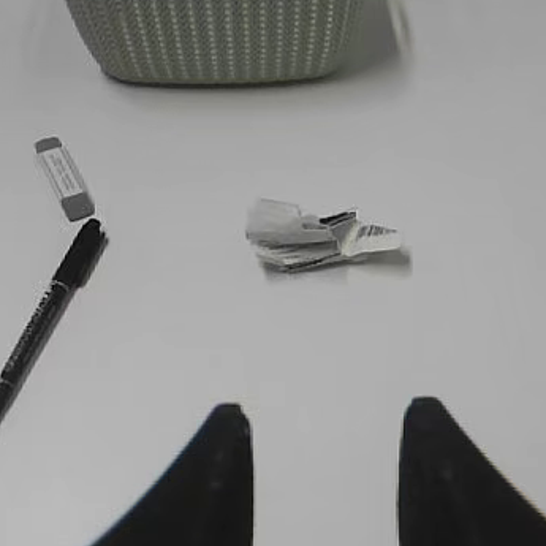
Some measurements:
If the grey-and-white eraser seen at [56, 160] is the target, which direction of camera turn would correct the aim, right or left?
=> Left
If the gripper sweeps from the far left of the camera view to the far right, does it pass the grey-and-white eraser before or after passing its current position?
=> Before
